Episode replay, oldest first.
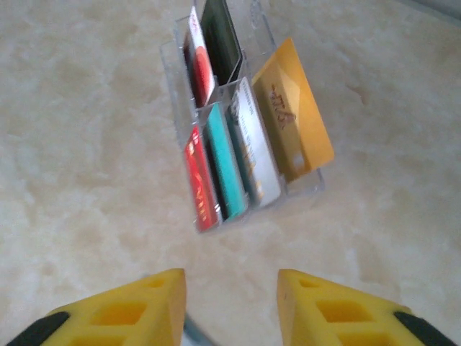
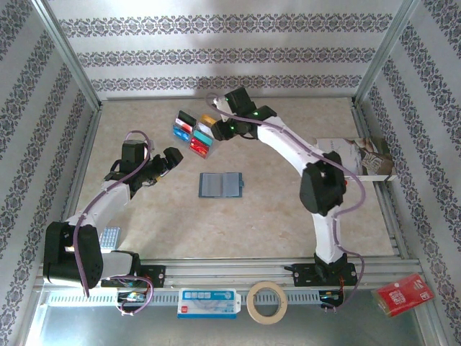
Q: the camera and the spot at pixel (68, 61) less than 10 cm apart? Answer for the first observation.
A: no
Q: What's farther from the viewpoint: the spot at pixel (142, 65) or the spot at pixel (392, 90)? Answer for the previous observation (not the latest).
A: spot at pixel (142, 65)
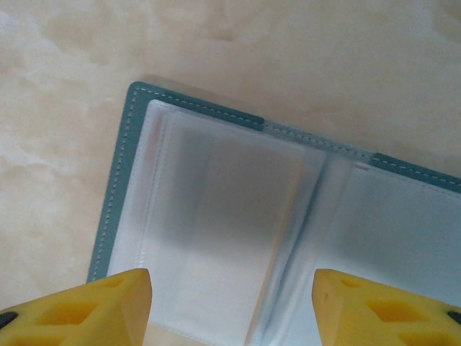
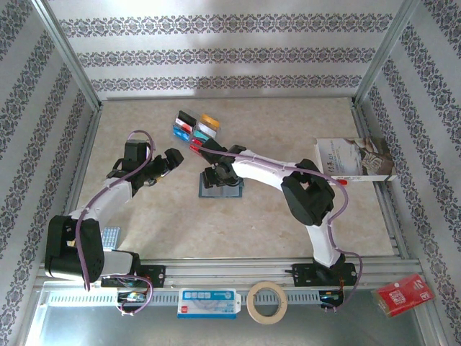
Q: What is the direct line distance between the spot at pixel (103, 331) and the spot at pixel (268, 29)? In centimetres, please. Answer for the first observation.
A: 32.1
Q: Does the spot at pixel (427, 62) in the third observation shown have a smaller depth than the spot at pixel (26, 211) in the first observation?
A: yes
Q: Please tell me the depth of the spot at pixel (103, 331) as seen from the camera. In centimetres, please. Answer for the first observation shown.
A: 5.7
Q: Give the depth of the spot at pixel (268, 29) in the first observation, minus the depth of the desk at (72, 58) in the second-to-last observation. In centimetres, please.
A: 18.0
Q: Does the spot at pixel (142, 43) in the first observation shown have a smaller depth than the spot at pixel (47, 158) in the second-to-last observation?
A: no
